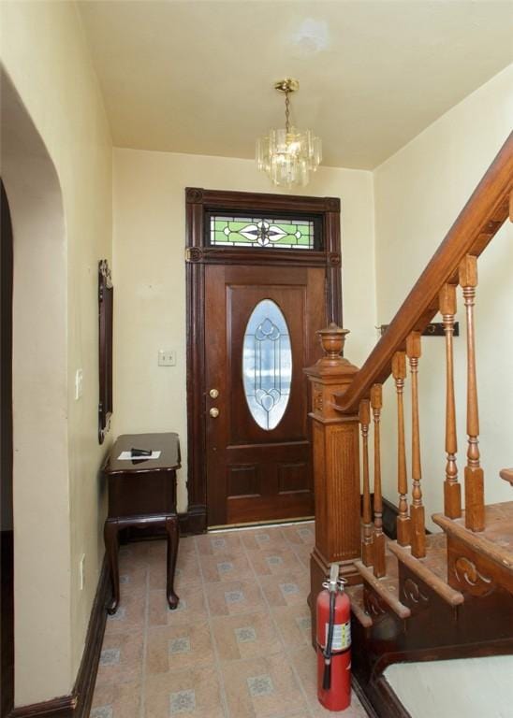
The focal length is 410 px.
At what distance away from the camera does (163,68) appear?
86.3 inches

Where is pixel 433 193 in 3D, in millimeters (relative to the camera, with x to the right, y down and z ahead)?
(1183, -1108, 2766)

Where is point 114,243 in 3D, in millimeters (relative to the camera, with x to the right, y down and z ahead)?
(-1052, -857, 3076)

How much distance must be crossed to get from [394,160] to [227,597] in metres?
3.27

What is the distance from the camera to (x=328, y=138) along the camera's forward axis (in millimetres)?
2971

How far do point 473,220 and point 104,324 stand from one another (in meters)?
1.95

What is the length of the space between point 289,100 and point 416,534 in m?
2.42

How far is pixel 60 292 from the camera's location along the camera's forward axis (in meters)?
1.49

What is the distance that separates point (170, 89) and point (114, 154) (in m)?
0.90

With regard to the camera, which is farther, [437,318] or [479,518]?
[437,318]

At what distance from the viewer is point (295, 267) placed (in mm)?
3361

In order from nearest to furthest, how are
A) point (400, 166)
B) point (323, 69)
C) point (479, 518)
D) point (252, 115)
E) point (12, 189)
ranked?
point (479, 518) → point (12, 189) → point (323, 69) → point (252, 115) → point (400, 166)

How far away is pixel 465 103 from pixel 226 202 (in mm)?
1694

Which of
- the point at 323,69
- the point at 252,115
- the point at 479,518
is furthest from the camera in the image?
the point at 252,115

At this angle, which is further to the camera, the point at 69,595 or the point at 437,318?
the point at 437,318

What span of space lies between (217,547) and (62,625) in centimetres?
155

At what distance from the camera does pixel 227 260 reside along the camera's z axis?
3232 millimetres

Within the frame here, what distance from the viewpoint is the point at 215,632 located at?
2.07m

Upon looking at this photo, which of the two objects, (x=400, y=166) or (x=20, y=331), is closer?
(x=20, y=331)

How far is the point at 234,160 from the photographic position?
327 centimetres

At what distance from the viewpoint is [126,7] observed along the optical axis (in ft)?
5.88

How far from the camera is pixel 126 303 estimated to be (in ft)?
10.1

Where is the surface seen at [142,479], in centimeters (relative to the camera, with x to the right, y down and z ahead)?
(-63, 67, 230)
